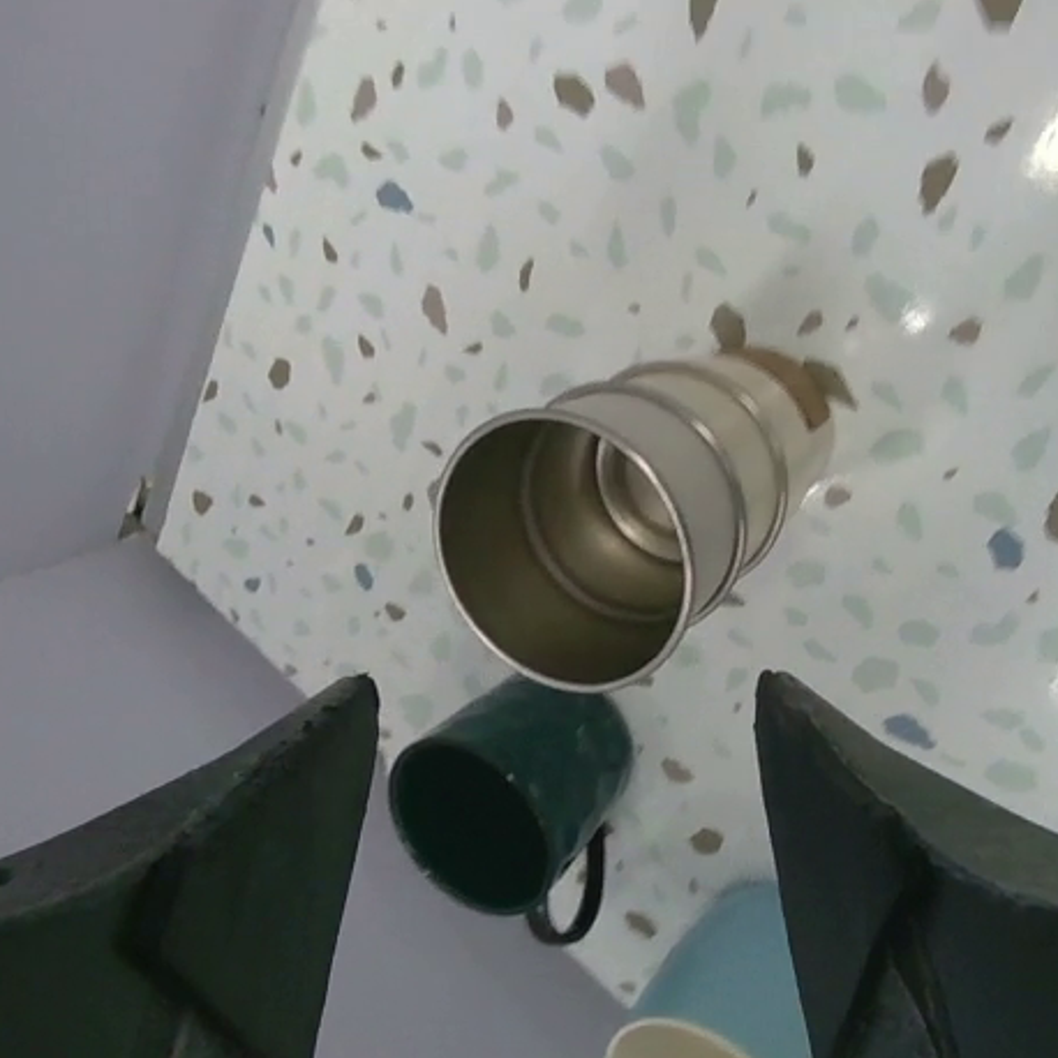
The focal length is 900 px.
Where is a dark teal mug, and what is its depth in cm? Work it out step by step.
Pixel: (534, 738)
Endpoints: (392, 778), (603, 826)
Span in the image = sqrt((603 - 392)^2 + (826 - 778)^2) = 216 px
Actual span: about 9.8 cm
Distance = focal length * actual span / span in the image = 900 * 9.8 / 216 = 40.8 cm
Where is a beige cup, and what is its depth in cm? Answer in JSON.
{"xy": [599, 518], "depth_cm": 30.6}
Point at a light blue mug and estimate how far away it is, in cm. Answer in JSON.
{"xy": [719, 1019], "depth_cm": 34.4}
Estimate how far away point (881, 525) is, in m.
0.353
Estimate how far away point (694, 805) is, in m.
0.438
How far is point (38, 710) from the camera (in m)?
0.503
